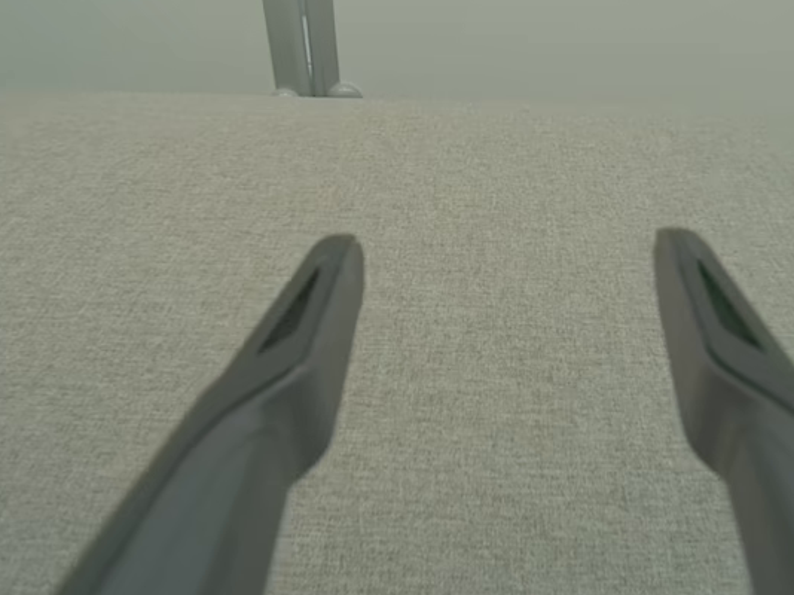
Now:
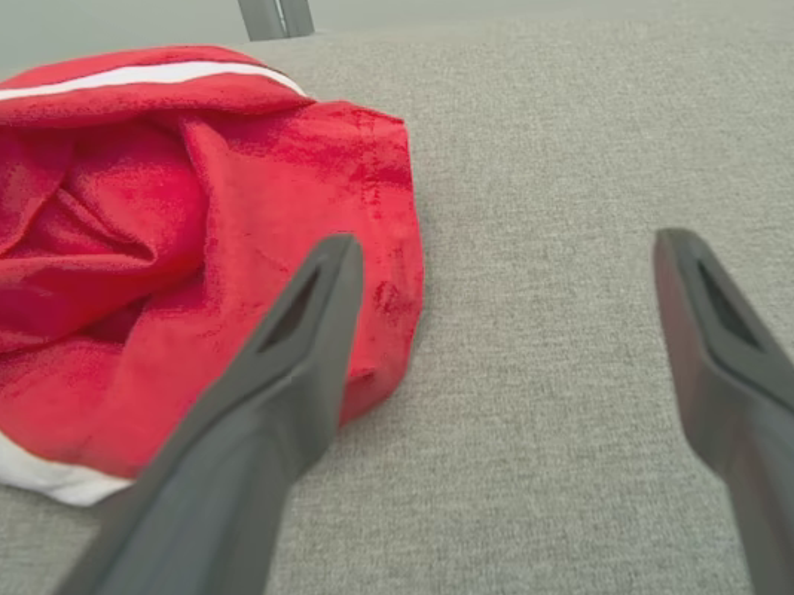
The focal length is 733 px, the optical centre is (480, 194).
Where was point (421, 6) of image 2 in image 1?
[446, 72]
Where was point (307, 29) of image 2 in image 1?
[331, 78]
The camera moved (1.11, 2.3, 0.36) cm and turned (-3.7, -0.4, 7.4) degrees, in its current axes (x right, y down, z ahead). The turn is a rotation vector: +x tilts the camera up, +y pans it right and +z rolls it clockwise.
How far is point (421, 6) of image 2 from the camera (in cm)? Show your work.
In image 1: (446, 72)
Lens distortion: small
Without the rotation = (446, 72) rotated by (3.7, 0.4, -7.4) degrees = (432, 28)
Parallax in y = 28 - 6 = 22 px
Pixels from centre = 28 - 194 = -166 px
Depth = (focal length * move down - pixels from centre * move ahead) / parallax = (733 * 2.3 - (-166) * 0.36) / 22 = (1685.9 - (-59.76)) / 22 = 1745.66 / 22 = 79.3 cm
